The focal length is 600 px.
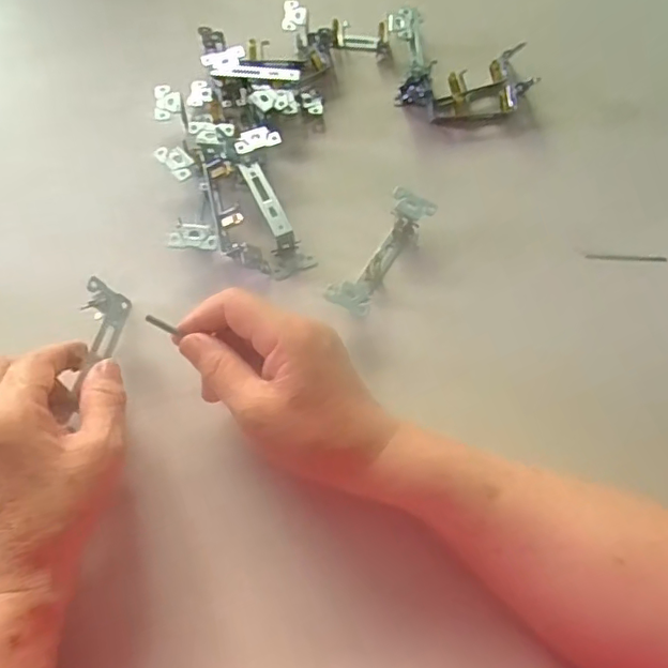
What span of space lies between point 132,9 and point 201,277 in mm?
285

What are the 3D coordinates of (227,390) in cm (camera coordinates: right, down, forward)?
(-5.9, 3.1, 33.3)

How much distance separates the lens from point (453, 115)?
0.487 meters

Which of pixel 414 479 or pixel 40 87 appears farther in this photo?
pixel 40 87

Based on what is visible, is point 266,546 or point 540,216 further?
point 540,216

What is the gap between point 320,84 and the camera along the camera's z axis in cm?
49.5

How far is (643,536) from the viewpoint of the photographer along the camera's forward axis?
310 millimetres

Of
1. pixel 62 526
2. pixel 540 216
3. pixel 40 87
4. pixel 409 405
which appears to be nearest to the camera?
pixel 62 526

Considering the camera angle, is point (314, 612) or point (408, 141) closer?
point (314, 612)

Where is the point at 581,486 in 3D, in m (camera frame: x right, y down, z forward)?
(0.138, 0.085, 0.336)

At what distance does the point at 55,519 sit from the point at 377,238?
0.274m

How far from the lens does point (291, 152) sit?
0.471m

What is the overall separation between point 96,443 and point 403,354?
8.03 inches

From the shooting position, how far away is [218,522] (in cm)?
36.0

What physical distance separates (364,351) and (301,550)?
0.135 meters

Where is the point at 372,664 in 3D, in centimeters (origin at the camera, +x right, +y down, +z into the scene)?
(2.1, 18.4, 33.5)

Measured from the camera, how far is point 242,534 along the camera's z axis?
1.171 ft

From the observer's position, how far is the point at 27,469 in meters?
0.297

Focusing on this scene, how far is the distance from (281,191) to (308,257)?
62 mm

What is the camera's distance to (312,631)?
1.117 feet

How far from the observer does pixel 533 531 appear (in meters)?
0.314

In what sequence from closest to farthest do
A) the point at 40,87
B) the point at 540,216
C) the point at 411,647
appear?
the point at 411,647
the point at 540,216
the point at 40,87

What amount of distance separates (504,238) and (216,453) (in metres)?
0.258
